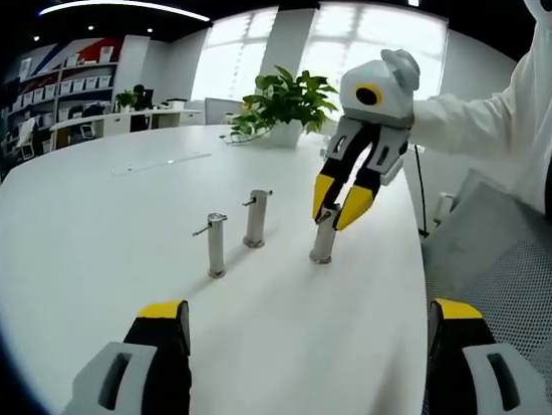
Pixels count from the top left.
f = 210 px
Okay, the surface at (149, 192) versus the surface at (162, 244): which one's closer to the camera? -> the surface at (162, 244)
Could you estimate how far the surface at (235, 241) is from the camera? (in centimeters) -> 25.4 centimetres
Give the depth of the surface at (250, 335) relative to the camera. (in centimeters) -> 14.5 centimetres
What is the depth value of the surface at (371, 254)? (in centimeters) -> 27.0 centimetres
